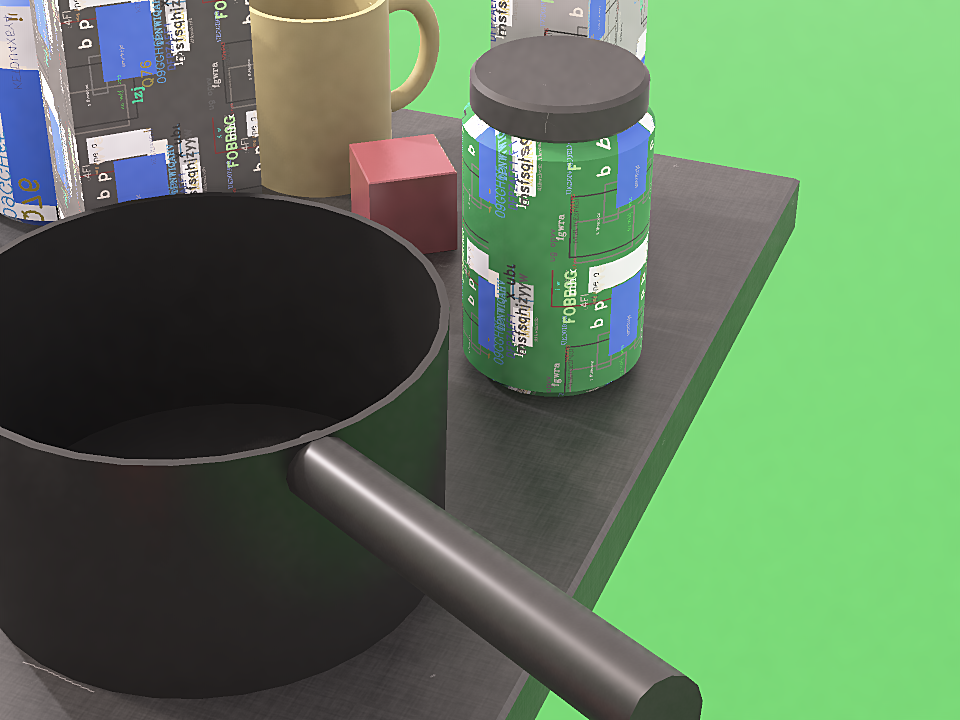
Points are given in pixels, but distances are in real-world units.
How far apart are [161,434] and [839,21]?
2572 millimetres

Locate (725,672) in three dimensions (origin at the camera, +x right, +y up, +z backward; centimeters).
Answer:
(23.6, -30.0, -176.4)

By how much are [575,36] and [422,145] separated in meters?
0.14

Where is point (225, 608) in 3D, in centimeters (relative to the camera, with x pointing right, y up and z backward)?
(-7.9, -7.7, -57.0)

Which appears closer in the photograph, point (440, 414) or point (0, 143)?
point (440, 414)

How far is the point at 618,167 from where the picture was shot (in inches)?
26.78

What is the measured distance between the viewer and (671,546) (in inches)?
75.76

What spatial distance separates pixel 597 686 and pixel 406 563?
0.280ft

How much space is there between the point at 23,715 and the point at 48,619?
3.1 cm

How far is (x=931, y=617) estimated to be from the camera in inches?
72.12

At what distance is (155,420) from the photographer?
0.71 metres

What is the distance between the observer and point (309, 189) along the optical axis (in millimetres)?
874

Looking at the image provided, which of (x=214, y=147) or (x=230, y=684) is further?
(x=214, y=147)

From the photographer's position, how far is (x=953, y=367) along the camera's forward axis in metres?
2.21

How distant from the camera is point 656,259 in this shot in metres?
0.83

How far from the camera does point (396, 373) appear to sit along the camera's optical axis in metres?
0.68

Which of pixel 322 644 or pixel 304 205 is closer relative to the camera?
pixel 322 644
